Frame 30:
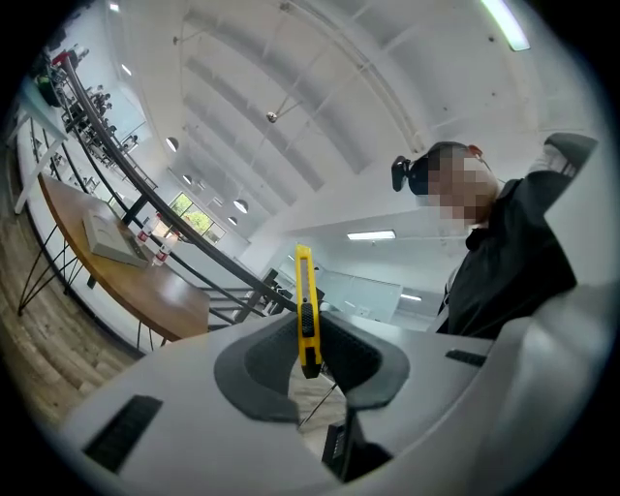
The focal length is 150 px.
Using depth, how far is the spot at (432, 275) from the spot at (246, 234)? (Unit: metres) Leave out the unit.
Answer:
7.8
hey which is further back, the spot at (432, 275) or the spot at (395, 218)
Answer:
spot at (432, 275)
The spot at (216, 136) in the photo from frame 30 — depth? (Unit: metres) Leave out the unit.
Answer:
3.7
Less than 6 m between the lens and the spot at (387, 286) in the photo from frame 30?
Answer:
yes
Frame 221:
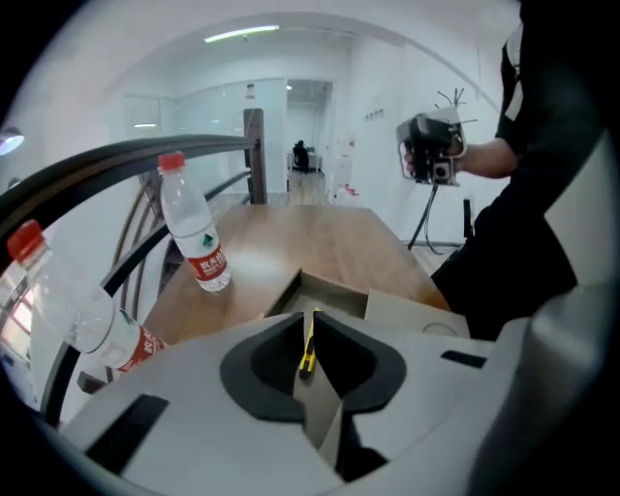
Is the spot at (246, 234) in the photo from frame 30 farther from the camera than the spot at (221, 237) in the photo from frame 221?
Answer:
yes
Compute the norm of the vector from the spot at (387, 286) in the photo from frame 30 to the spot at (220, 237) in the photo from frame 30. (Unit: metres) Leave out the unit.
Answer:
7.7
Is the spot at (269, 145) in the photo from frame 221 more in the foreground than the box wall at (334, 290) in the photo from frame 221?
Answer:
no
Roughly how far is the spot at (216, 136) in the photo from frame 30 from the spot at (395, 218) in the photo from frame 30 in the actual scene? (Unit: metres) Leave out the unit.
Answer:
5.6
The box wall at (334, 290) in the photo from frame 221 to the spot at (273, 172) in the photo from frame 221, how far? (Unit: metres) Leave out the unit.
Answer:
3.4
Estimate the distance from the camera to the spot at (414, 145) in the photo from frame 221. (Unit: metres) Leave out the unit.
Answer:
0.2
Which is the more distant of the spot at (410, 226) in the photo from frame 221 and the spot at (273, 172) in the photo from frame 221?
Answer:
spot at (273, 172) in the photo from frame 221
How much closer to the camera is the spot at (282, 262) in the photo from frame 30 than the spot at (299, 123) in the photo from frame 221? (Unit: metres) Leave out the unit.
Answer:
1.1
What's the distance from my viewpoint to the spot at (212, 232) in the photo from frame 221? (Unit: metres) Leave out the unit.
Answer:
0.2
